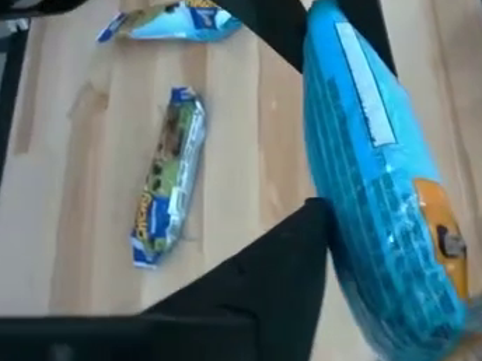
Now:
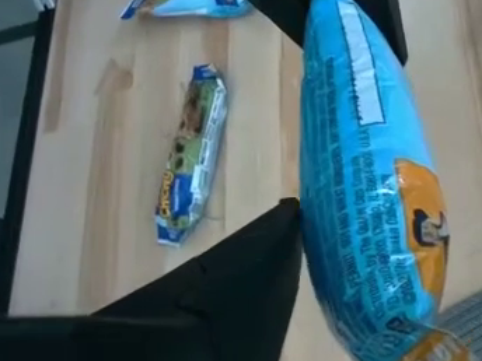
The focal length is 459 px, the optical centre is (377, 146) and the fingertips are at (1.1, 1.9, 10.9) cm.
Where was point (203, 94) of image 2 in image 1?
[182, 116]
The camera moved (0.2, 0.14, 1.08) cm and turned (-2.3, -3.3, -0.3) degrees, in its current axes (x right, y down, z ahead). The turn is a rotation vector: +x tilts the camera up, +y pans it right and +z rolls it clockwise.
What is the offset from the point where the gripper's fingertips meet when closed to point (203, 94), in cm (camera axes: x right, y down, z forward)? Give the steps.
Same point in image 1: (182, 116)
Lens distortion: small
Without the rotation = (182, 116) rotated by (2.3, 3.3, 0.3) degrees = (212, 97)
Shift in x = 212 - 203 = 9 px, too small to triangulate
Depth by eye ≈ 32.8 cm
Right of the camera = (x - centre x) × depth / focal length = (203 - 377) × 32.8 / 459 = -12.4 cm
Down from the camera = (y - centre y) × depth / focal length = (94 - 146) × 32.8 / 459 = -3.7 cm
Offset = (right, down, depth) - fingertips = (-12.4, -3.7, 32.8) - (1.1, 1.9, 10.9) = (-13.5, -5.6, 21.9) cm
If I closed now, would that point be between the fingertips? no
